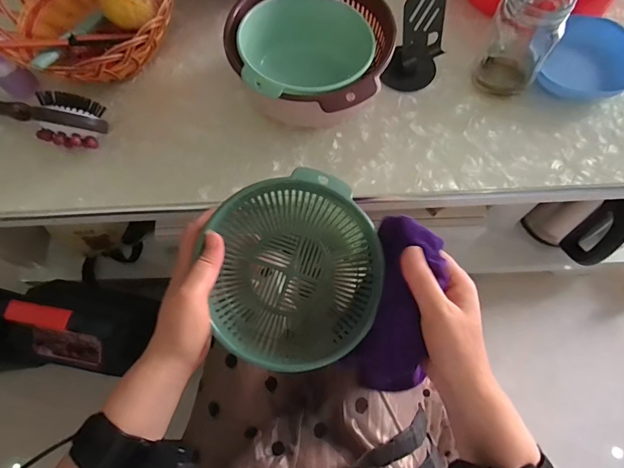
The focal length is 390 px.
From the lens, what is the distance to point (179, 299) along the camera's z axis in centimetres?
30.6

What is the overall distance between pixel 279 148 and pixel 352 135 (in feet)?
0.322

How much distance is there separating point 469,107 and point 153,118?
43.4 centimetres

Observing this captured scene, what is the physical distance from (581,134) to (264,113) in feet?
1.368

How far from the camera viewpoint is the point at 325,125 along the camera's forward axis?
53.0cm

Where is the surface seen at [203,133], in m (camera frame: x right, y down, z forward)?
(-0.147, -0.135, 0.528)

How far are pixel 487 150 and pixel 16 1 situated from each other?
2.158 feet

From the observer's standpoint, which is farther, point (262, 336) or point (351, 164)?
point (351, 164)

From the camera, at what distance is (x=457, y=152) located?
0.510 meters

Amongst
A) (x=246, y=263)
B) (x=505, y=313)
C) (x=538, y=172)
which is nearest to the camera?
(x=246, y=263)

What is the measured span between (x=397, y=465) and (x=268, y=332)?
0.201 meters

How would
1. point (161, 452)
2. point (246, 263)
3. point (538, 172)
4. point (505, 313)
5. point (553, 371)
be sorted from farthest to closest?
point (505, 313)
point (553, 371)
point (538, 172)
point (246, 263)
point (161, 452)

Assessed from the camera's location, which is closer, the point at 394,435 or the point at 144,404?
the point at 144,404

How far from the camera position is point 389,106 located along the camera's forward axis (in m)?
0.536

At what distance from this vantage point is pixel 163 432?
33.3cm

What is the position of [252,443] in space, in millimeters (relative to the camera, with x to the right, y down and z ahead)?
(-68, 239, 441)

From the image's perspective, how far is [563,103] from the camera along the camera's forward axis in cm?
51.5

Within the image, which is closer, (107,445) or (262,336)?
(107,445)

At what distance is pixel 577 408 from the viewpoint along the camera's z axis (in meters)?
0.785

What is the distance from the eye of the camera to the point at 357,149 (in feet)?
1.698

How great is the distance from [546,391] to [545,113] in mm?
584

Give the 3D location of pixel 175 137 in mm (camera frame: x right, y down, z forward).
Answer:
(-184, -130, 529)

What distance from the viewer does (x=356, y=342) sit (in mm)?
338
